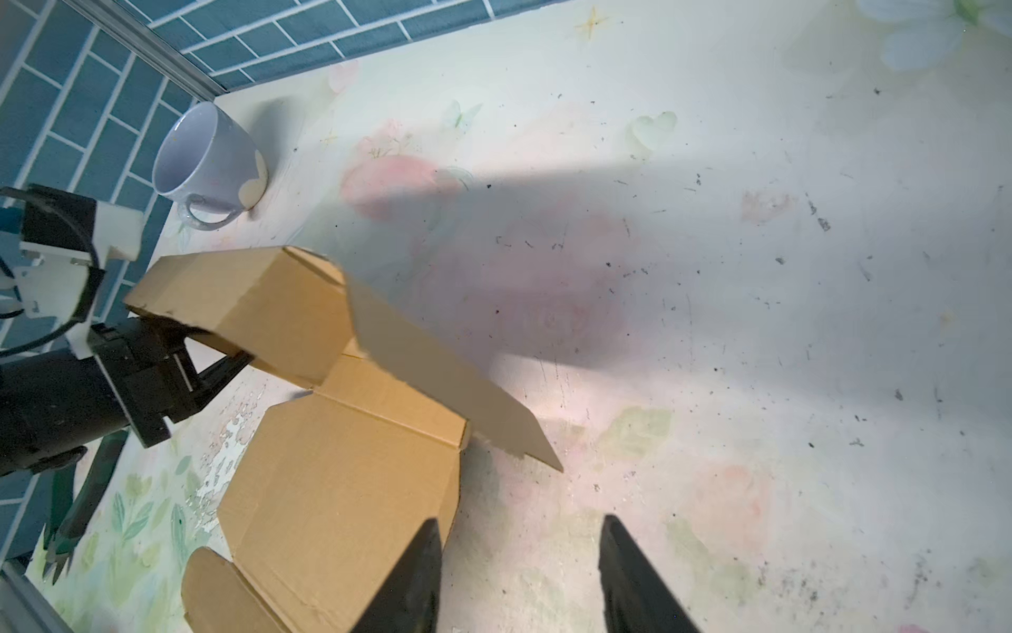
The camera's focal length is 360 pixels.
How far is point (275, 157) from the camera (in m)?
0.49
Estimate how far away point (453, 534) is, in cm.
26.6
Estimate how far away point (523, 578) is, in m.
0.24
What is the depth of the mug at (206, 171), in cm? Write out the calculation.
Physical size ≈ 11.1 cm
Edge pixels: (176, 202), (246, 132)
Size in the image = √((246 − 176)² + (202 − 132)²) = 99 px
Depth = focal length × physical size / size in the image = 360 × 11.1 / 99 = 40.4 cm
